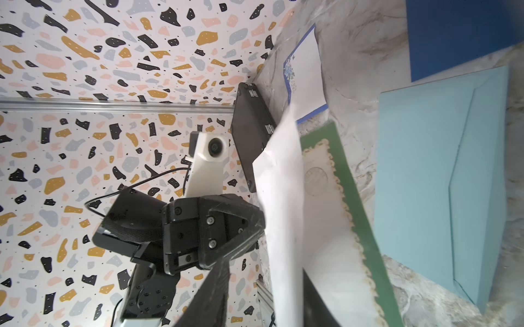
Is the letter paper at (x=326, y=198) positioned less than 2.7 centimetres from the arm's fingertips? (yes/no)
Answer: No
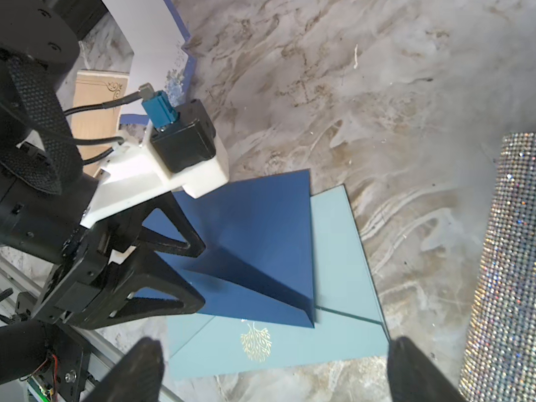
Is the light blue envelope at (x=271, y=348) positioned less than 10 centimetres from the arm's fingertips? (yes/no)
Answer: No
